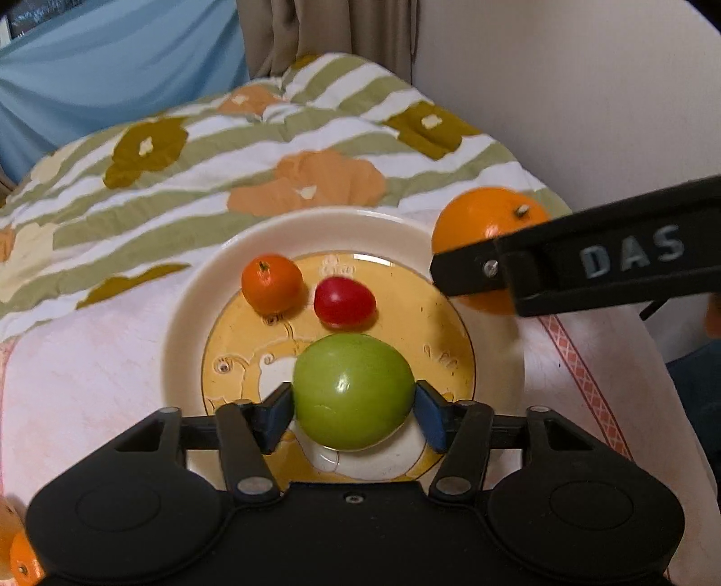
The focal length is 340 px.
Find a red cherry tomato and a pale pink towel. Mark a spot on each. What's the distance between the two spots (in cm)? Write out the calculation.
Red cherry tomato: pixel (345, 301), depth ≈ 19.2 cm
Pale pink towel: pixel (90, 370), depth ≈ 19.2 cm
Offset in the image plane ≈ 19.9 cm
Depth offset = 19.2 - 19.2 = 0.0 cm
Distance = √(offset in the image plane² + depth offset²) = √(19.9² + 0.0²) = 19.9 cm
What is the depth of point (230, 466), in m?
0.069
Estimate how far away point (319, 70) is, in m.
0.806
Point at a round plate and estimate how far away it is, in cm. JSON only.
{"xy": [203, 289], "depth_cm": 19.9}
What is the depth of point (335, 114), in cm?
66.7
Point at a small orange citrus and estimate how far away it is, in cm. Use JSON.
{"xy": [271, 284], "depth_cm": 19.6}
